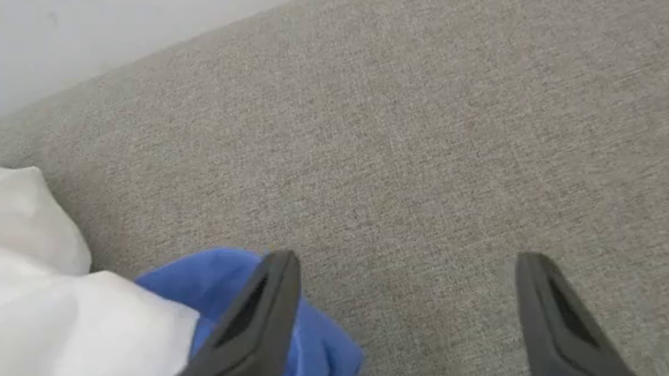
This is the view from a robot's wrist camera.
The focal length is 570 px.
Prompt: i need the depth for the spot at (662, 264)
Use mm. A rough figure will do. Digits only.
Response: 170

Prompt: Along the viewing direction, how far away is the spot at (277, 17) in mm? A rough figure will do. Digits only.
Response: 358

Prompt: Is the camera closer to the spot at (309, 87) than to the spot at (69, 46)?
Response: yes

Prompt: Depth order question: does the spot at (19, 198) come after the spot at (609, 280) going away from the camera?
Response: yes

